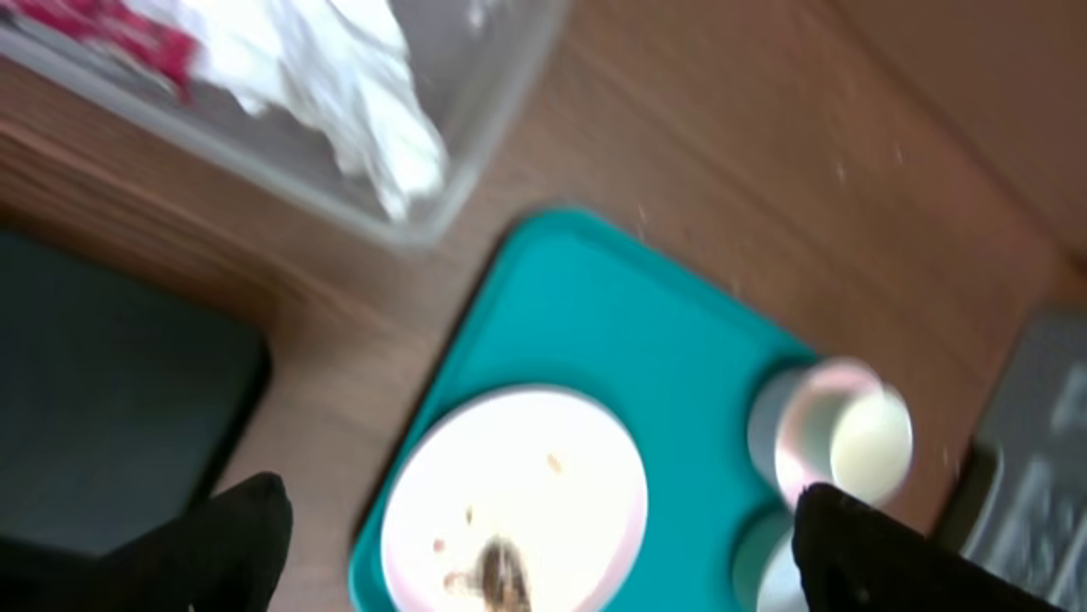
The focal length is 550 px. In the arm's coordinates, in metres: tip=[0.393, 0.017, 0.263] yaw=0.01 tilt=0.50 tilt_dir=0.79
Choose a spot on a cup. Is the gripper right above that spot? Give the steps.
Cup: pixel (827, 424)
Where the gripper would land: (386, 316)
Offset right in the picture ≈ 0.279 m
Offset up in the picture ≈ -0.073 m
Picture right, in the arm's axes = (cos(yaw), sin(yaw)) = (cos(0.01), sin(0.01)) = (1.000, 0.010)
Picture up, in the arm's axes = (-sin(yaw), cos(yaw)) = (-0.010, 1.000)
Move = offset right × picture right + offset up × picture up = 0.279 × (1.000, 0.010) + (-0.073) × (-0.010, 1.000) = (0.280, -0.070) m
Goal = tip + move = (0.393, 0.017) + (0.280, -0.070) = (0.673, -0.053) m
Distance to move = √(0.280² + (-0.070)²) = 0.289 m
Lined up (within 0.02 m)? 0.289 ≥ 0.02, so no
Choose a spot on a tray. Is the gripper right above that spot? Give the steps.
Tray: pixel (595, 320)
Where the gripper would land: (386, 316)
Offset right in the picture ≈ 0.143 m
Offset up in the picture ≈ -0.007 m
Picture right, in the arm's axes = (cos(yaw), sin(yaw)) = (cos(0.01), sin(0.01)) = (1.000, 0.010)
Picture up, in the arm's axes = (-sin(yaw), cos(yaw)) = (-0.010, 1.000)
Move = offset right × picture right + offset up × picture up = 0.143 × (1.000, 0.010) + (-0.007) × (-0.010, 1.000) = (0.143, -0.006) m
Goal = tip + move = (0.393, 0.017) + (0.143, -0.006) = (0.536, 0.011) m
Distance to move = √(0.143² + (-0.006)²) = 0.143 m
Lined up (within 0.02 m)? 0.143 ≥ 0.02, so no
